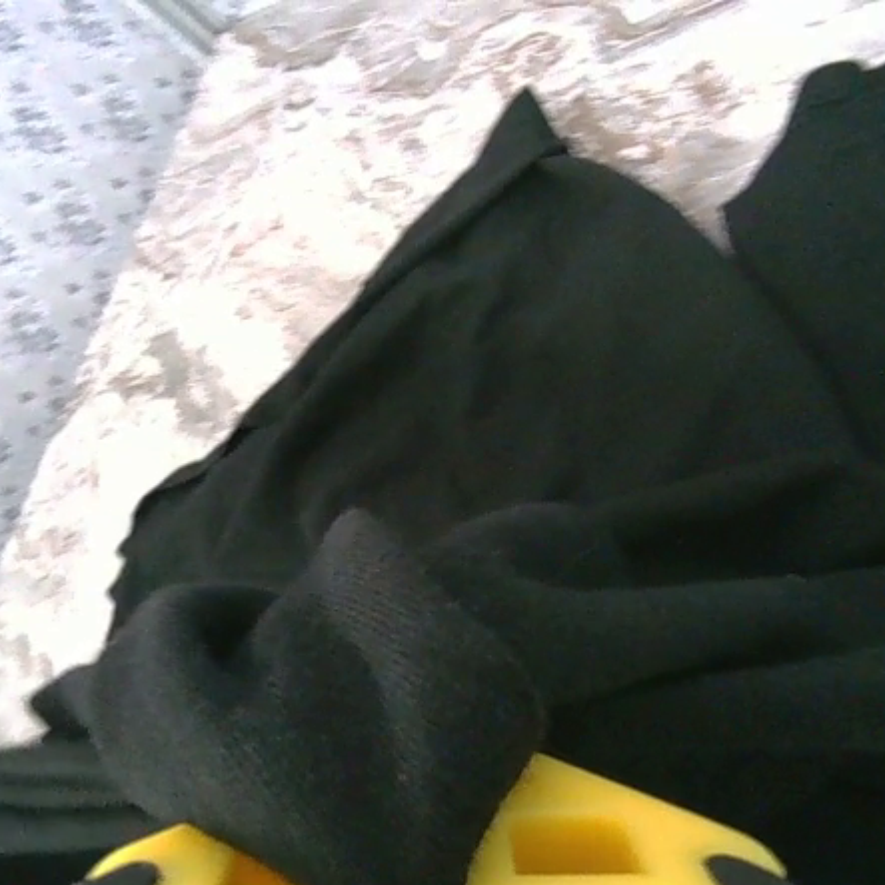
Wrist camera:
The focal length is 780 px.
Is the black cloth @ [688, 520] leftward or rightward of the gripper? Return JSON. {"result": "right"}
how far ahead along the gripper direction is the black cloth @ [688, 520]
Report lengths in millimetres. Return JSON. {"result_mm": 144}
